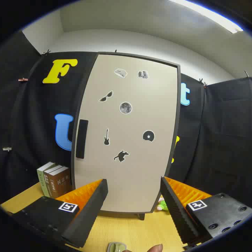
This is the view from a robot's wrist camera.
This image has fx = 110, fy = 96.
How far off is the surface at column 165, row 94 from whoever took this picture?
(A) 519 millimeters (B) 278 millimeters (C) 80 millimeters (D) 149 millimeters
(B)
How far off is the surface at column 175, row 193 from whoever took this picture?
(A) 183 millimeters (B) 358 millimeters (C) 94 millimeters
(C)
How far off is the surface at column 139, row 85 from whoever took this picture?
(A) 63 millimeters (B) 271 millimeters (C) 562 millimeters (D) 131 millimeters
(B)
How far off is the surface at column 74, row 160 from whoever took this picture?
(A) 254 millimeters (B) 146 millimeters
(A)
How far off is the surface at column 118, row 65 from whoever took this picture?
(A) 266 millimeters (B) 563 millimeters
(A)
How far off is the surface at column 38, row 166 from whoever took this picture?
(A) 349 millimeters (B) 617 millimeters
(B)
